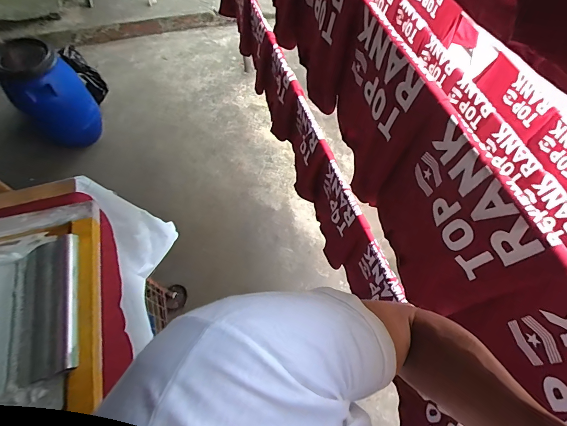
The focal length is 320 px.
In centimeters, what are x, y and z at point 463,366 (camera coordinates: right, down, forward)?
(17.7, 15.0, 29.7)

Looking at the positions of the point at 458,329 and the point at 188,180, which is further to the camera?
the point at 188,180

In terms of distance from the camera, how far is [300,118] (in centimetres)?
129.4

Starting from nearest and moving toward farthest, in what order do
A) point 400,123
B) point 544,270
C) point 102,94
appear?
point 544,270, point 400,123, point 102,94

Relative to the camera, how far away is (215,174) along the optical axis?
76.32 inches

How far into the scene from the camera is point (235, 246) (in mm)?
1790

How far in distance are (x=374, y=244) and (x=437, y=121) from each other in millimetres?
507

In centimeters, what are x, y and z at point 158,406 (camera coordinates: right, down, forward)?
(-5.9, 9.3, 15.9)

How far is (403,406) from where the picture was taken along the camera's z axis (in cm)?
101.7

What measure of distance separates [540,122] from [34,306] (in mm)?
1971

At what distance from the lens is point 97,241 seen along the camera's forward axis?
0.716 metres

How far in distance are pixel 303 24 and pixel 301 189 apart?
2.183ft

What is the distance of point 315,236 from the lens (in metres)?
1.733

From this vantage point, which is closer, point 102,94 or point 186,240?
point 186,240

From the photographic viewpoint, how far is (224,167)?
1.960 m

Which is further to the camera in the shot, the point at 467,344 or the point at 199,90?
the point at 199,90

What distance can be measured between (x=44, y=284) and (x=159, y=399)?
25.10 inches

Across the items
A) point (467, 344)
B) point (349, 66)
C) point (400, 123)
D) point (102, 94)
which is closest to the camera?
point (467, 344)

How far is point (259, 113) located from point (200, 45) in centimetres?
90.9

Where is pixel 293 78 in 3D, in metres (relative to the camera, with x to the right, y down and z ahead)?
(0.046, -0.550, 1.309)

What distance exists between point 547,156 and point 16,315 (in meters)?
1.997

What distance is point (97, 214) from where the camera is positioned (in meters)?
0.755

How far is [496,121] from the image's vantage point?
1291mm
